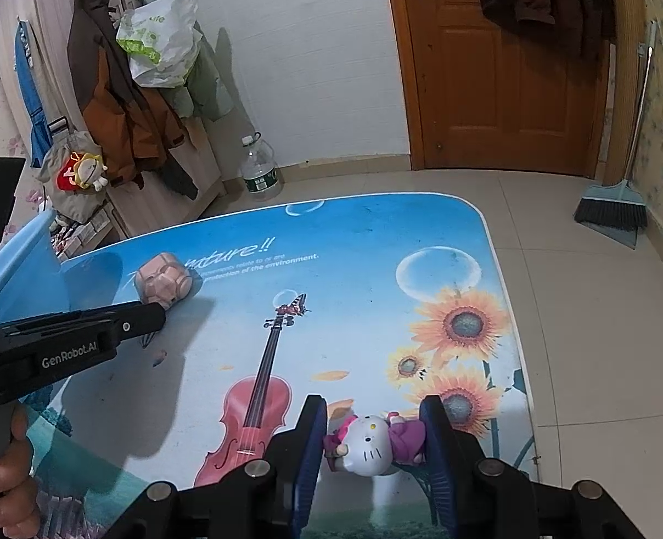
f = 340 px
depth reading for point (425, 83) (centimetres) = 116
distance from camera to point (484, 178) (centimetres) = 128
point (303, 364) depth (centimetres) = 16
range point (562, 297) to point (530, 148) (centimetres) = 78
